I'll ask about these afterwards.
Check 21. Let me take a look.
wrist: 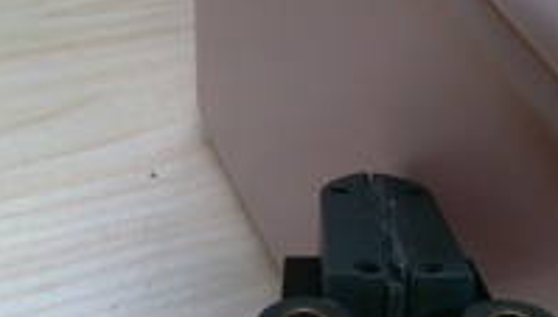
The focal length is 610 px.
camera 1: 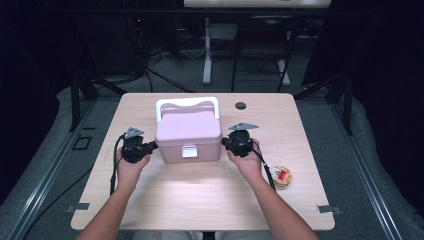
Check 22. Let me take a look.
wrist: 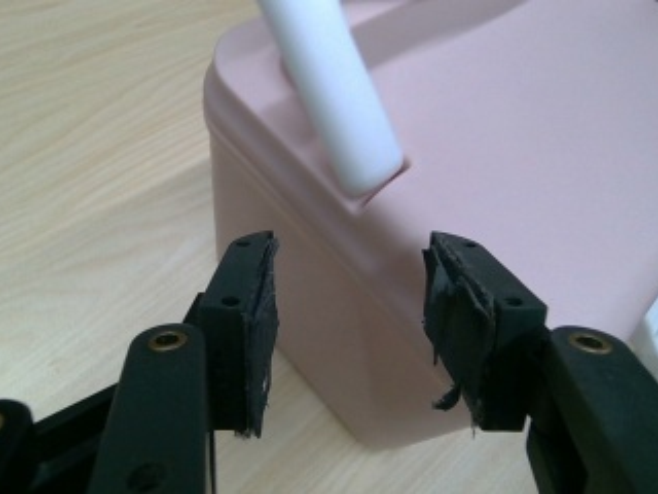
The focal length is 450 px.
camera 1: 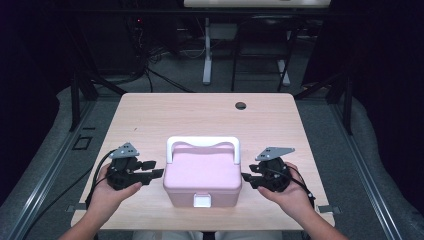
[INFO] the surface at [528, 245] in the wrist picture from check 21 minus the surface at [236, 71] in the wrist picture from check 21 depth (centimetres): -8.7
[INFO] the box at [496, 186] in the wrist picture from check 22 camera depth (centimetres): 14.2
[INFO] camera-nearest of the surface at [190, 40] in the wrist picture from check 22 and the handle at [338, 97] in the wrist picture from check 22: handle at [338, 97] in the wrist picture from check 22
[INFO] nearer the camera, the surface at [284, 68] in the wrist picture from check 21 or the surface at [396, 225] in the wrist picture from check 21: surface at [396, 225] in the wrist picture from check 21
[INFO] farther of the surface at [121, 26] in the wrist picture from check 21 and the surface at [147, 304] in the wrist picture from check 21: surface at [121, 26] in the wrist picture from check 21
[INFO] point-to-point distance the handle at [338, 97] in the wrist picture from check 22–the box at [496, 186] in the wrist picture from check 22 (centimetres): 5.8
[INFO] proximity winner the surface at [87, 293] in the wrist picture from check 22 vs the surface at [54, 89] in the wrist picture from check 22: surface at [87, 293] in the wrist picture from check 22
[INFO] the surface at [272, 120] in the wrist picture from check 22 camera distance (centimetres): 13.8
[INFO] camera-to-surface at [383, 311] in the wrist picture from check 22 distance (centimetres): 13.7
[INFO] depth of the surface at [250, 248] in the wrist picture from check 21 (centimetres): 19.1
